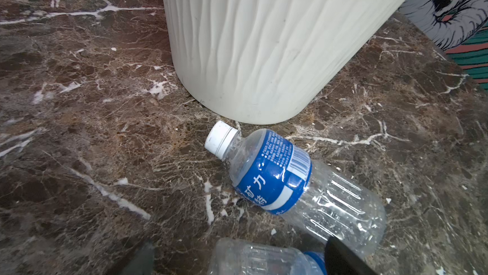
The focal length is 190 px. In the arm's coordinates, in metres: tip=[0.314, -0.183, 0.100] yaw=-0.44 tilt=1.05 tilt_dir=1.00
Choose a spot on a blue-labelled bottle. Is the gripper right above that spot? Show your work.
Blue-labelled bottle: pixel (292, 185)
Where the gripper would land: (225, 252)
Error right in the image ≈ 0.052 m
Error up in the image ≈ 0.043 m
Image right, in the arm's axes = (cos(yaw), sin(yaw)) = (cos(-0.44), sin(-0.44)) = (0.905, -0.426)
Image up, in the arm's axes = (-sin(yaw), cos(yaw)) = (0.426, 0.905)
Move = error right × image right + error up × image up = 0.052 × (0.905, -0.426) + 0.043 × (0.426, 0.905) = (0.065, 0.017) m
New position = tip + move = (0.314, -0.183) + (0.065, 0.017) = (0.379, -0.166) m
Distance to move = √(0.065² + 0.017²) = 0.067 m
Lined up (within 0.02 m)? 0.067 ≥ 0.02, so no
